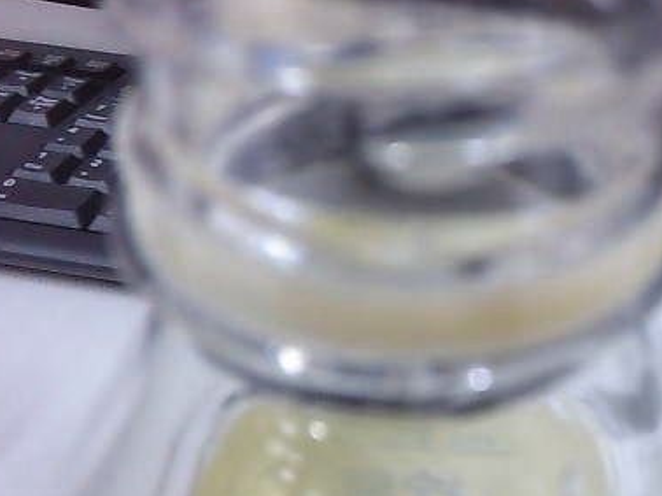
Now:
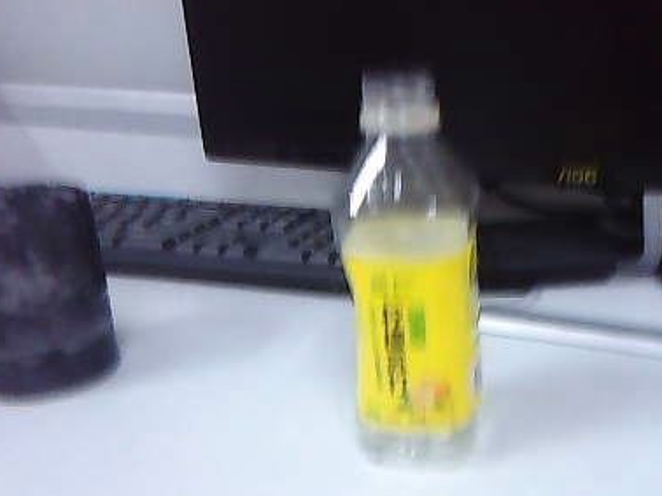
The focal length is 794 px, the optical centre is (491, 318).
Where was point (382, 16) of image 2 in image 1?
out of view
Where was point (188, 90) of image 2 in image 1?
out of view
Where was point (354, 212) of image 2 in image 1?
out of view
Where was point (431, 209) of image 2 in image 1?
out of view
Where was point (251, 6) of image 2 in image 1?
out of view
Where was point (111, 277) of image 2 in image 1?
out of view
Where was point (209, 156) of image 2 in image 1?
out of view
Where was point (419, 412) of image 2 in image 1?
out of view
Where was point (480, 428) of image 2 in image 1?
out of view
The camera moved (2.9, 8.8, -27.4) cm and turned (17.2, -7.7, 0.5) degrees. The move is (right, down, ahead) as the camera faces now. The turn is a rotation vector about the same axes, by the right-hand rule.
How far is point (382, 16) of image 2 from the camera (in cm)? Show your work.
Match in image 1: out of view, so can't triangulate
Depth by eye ~ 48.0 cm
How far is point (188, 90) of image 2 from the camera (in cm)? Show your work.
Match in image 1: out of view, so can't triangulate
Depth by eye ~ 67.0 cm
